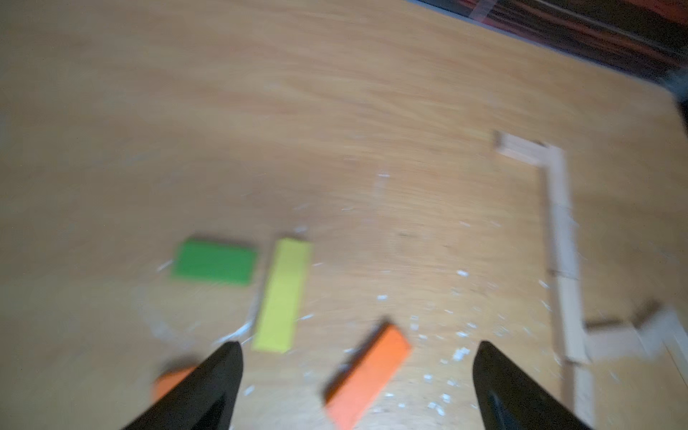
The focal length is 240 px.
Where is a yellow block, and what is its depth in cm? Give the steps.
Pixel: (273, 336)
Edge pixels: (264, 292), (299, 300)
Size in the image = √((299 − 264)² + (300 − 292)²) = 36 px
Physical size ≈ 3.2 cm
Depth = focal length × physical size ÷ size in the image = 240 × 3.2 ÷ 36 = 21.3 cm
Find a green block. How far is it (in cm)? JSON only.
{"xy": [213, 262], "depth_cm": 20.7}
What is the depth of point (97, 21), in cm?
24.5
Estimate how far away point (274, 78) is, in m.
0.28
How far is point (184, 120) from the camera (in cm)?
24.2
